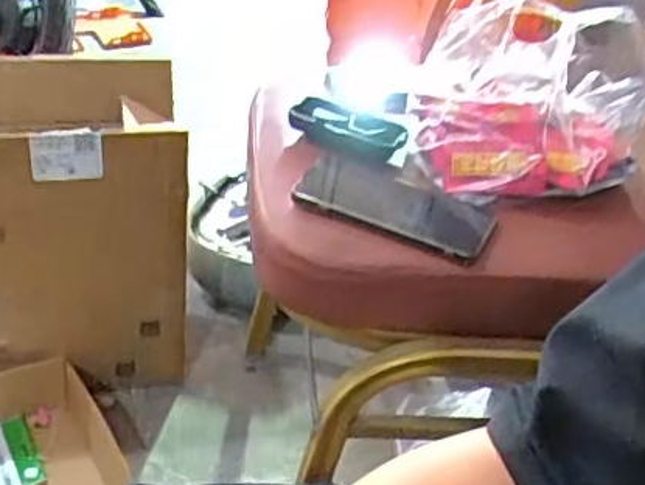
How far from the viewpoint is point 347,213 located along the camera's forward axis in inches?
28.30

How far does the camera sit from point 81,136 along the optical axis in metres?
0.967

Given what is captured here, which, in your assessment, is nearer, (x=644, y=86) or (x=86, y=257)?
(x=644, y=86)

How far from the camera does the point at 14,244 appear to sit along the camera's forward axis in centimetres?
103.2

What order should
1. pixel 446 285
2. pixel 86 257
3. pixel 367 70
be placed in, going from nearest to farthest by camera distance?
pixel 446 285 → pixel 86 257 → pixel 367 70

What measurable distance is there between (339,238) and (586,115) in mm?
259

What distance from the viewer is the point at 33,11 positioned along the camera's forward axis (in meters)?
1.938

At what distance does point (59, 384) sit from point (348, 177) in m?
0.578

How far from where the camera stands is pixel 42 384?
3.757 ft

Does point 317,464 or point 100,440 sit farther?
point 100,440

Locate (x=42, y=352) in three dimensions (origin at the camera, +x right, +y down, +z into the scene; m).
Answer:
(-0.368, 0.144, 1.134)

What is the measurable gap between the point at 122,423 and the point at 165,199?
1.082 ft

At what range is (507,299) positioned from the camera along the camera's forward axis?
2.311 feet

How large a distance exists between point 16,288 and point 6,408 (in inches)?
6.86

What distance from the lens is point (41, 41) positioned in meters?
2.037

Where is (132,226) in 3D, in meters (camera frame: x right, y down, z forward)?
(-0.234, -0.020, 1.066)

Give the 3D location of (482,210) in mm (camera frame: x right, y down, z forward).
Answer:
(138, -27, 756)

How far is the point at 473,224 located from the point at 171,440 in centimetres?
62.3

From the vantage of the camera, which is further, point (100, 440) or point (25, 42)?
point (25, 42)

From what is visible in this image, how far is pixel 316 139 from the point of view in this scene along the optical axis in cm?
82.4

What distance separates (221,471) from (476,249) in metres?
0.591

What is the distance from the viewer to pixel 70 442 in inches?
44.37

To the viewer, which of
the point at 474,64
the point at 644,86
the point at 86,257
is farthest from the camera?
the point at 86,257
